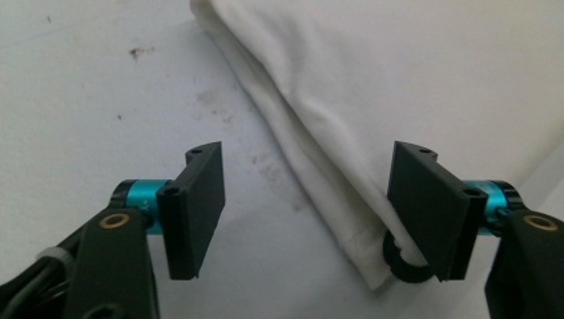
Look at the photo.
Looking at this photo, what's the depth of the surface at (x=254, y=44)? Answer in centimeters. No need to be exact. Around 13 cm.
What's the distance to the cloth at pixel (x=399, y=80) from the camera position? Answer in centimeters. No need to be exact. Approximately 16 cm.
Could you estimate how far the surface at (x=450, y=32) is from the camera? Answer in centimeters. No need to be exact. Maybe 18 cm.
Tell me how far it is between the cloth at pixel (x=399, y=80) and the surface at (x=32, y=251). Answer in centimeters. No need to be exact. Just about 18 cm.
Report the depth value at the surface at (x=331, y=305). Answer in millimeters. Roughly 98 mm from the viewpoint.
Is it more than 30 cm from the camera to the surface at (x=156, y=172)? no
